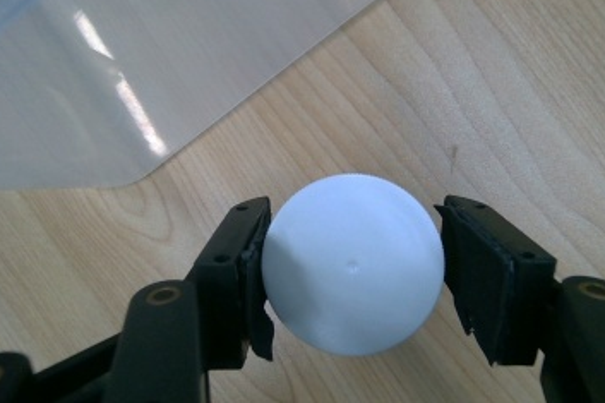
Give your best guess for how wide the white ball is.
Close to 34 mm.
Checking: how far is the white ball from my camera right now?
70 mm.
